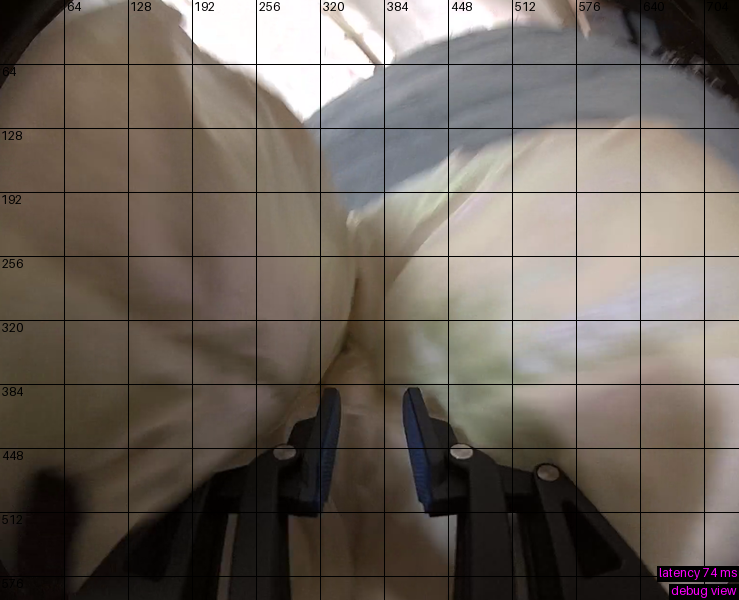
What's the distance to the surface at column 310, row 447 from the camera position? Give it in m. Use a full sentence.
The surface at column 310, row 447 sits 0.076 metres from the camera.

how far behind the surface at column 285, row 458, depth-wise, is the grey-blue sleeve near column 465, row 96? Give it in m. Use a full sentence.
Measured from the camera, the grey-blue sleeve near column 465, row 96 sits behind the surface at column 285, row 458 by 0.300 metres.

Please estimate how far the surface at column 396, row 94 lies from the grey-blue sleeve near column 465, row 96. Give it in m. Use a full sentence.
A string stretched from the surface at column 396, row 94 to the grey-blue sleeve near column 465, row 96 would measure 0.216 metres.

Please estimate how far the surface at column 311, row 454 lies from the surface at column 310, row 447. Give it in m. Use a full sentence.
Measured point to point, the surface at column 311, row 454 and the surface at column 310, row 447 are 0.003 metres apart.

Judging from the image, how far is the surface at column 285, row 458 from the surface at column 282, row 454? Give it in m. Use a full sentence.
The 3D distance between the surface at column 285, row 458 and the surface at column 282, row 454 comes to 0.002 metres.

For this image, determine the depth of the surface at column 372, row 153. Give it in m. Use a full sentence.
Measured from the camera, the surface at column 372, row 153 is 0.413 metres away.

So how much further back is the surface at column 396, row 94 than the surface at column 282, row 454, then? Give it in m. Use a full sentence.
Seen from the camera, the surface at column 396, row 94 lies further off than the surface at column 282, row 454 by about 0.453 metres.

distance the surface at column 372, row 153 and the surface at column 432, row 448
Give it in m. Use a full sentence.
From the surface at column 372, row 153 to the surface at column 432, row 448 it is 0.432 metres.

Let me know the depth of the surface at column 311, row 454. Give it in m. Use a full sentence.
From the lens, the surface at column 311, row 454 is about 0.074 metres away.

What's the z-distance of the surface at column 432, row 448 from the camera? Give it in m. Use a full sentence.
The depth of the surface at column 432, row 448 is 0.075 metres.

